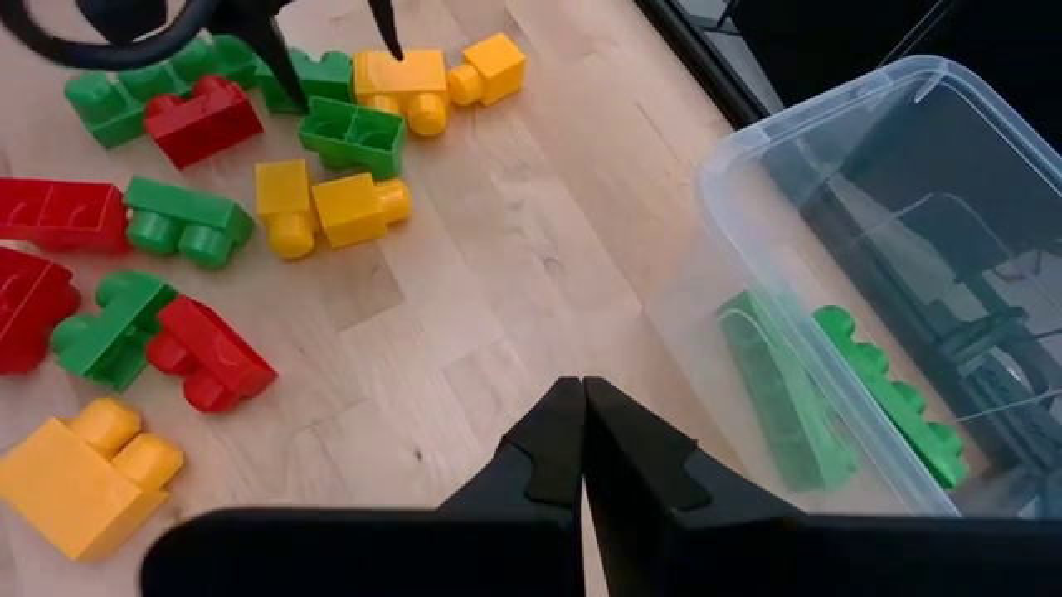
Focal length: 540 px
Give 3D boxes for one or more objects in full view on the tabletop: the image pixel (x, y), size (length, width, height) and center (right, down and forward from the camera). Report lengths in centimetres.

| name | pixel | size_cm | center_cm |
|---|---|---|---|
| red toy block | [219, 368] | [6.8, 4.1, 3.3] | [-18.2, 3.6, 30.4] |
| yellow toy block | [287, 214] | [5.9, 3.1, 3.1] | [-15.4, -5.4, 34.5] |
| yellow toy block | [352, 209] | [5.6, 3.6, 3.1] | [-10.8, -5.7, 35.2] |
| red toy block | [218, 115] | [6.2, 4.0, 3.2] | [-22.1, -11.9, 36.2] |
| yellow toy block | [414, 88] | [6.3, 6.0, 3.2] | [-9.3, -14.3, 38.8] |
| yellow toy block | [492, 70] | [5.8, 3.5, 3.2] | [-3.6, -16.5, 40.6] |

